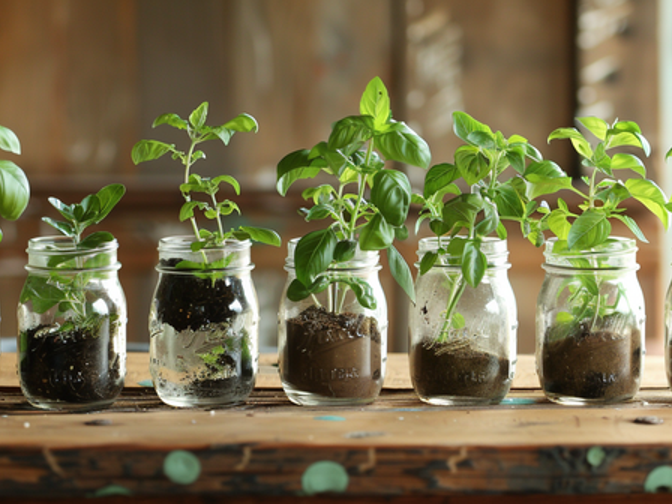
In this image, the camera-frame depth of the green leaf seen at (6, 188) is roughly 87.7 cm.
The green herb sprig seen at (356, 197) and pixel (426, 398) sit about 17.3 cm from each other.
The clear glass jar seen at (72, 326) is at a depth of 91.8 cm.
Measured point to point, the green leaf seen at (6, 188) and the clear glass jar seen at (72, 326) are 11.9 cm apart.
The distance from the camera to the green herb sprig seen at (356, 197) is 96.6 cm.
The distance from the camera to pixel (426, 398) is 96.3 cm.
